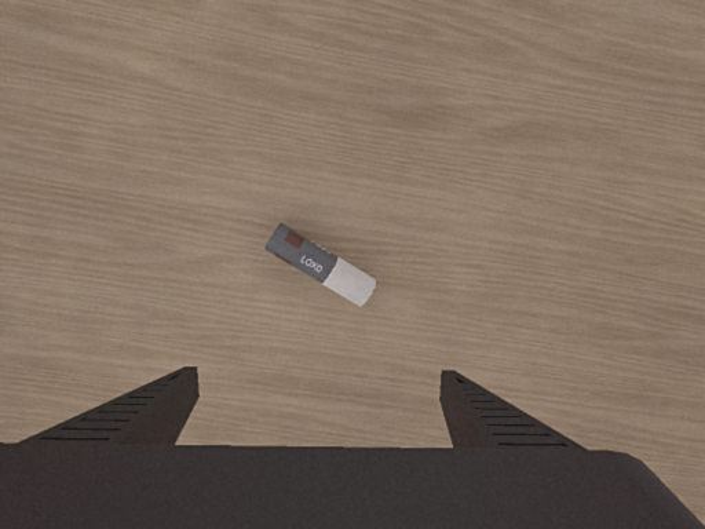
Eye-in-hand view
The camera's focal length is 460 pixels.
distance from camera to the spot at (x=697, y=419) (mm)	308
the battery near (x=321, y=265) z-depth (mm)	255
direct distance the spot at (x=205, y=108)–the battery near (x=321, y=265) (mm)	107
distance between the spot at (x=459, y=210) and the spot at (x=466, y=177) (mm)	19
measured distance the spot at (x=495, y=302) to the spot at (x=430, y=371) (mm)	60
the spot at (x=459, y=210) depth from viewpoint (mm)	268
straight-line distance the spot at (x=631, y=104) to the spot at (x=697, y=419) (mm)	215
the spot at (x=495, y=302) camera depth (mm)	283
